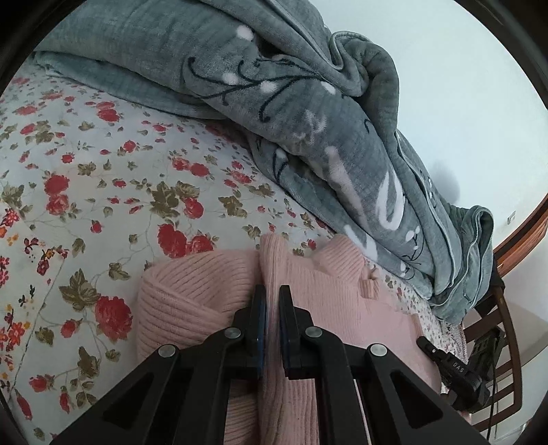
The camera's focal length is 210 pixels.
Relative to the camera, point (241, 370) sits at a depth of 6 cm.
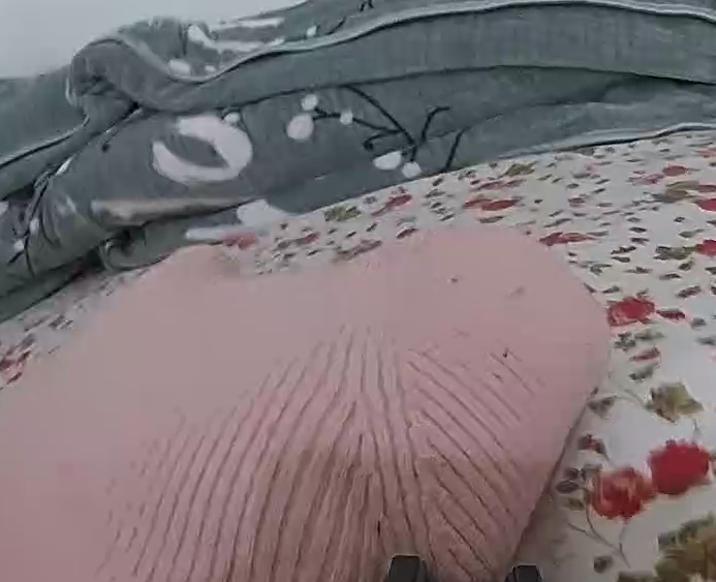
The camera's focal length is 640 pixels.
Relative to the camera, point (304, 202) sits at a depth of 52 cm.
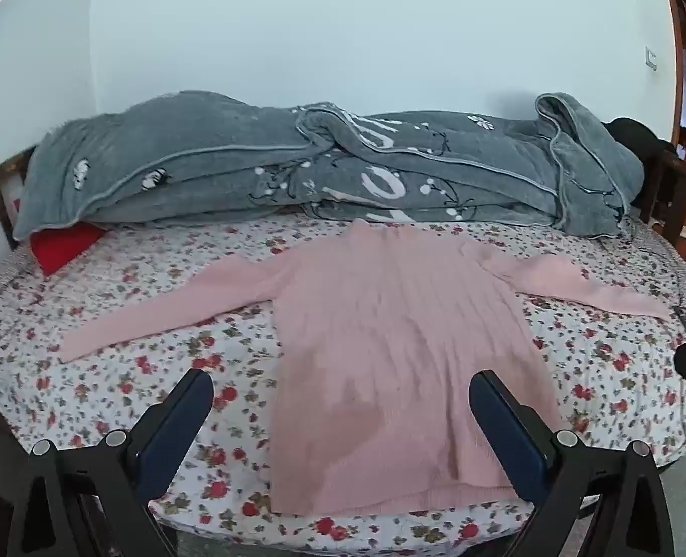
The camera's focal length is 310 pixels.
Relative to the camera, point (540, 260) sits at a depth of 46 cm.
